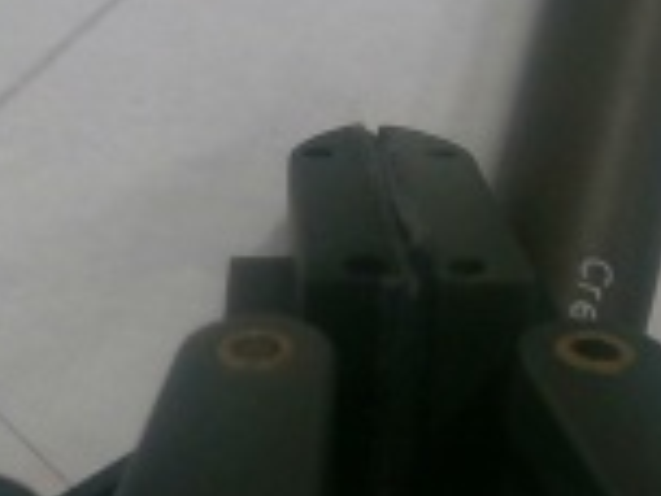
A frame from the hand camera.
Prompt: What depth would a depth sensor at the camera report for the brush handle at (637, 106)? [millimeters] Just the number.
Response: 105

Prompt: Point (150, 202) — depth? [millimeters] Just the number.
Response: 106

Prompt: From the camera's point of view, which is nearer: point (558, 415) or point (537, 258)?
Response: point (558, 415)

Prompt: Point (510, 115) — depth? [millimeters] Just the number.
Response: 114

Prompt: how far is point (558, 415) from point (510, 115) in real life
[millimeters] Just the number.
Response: 53

